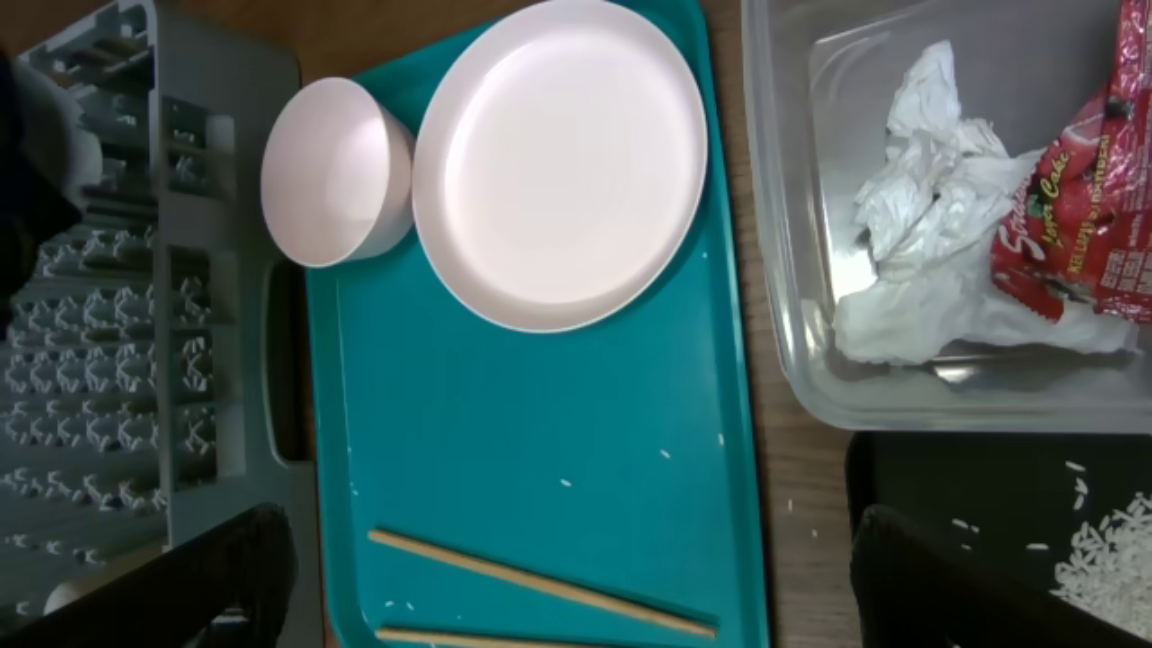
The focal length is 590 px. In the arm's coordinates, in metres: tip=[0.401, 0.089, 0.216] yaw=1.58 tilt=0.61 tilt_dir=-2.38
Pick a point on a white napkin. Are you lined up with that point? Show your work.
White napkin: at (918, 198)
Spot straight below the gripper: (761, 393)
Offset right in the picture ≈ 0.063 m
Offset up in the picture ≈ 0.080 m
Picture right, in the arm's axes = (cos(yaw), sin(yaw)) = (cos(1.58), sin(1.58)) = (-0.009, 1.000)
Picture up, in the arm's axes = (-sin(yaw), cos(yaw)) = (-1.000, -0.009)
Move = offset right × picture right + offset up × picture up = 0.063 × (-0.009, 1.000) + 0.080 × (-1.000, -0.009) = (-0.081, 0.062) m
Goal = tip + move = (0.401, 0.089) + (-0.081, 0.062) = (0.320, 0.151) m
Length of the move = √((-0.081)² + 0.062²) = 0.102 m
Lined up (within 0.02 m)? 0.102 ≥ 0.02, so no
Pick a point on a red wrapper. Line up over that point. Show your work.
Red wrapper: at (1080, 215)
Spot straight below the gripper: (761, 393)
Offset right in the picture ≈ 0.116 m
Offset up in the picture ≈ 0.075 m
Picture right, in the arm's axes = (cos(yaw), sin(yaw)) = (cos(1.58), sin(1.58)) = (-0.009, 1.000)
Picture up, in the arm's axes = (-sin(yaw), cos(yaw)) = (-1.000, -0.009)
Move = offset right × picture right + offset up × picture up = 0.116 × (-0.009, 1.000) + 0.075 × (-1.000, -0.009) = (-0.076, 0.115) m
Goal = tip + move = (0.401, 0.089) + (-0.076, 0.115) = (0.325, 0.204) m
Length of the move = √((-0.076)² + 0.115²) = 0.138 m
Lined up to begin with (within 0.02 m)? 0.138 ≥ 0.02, so no
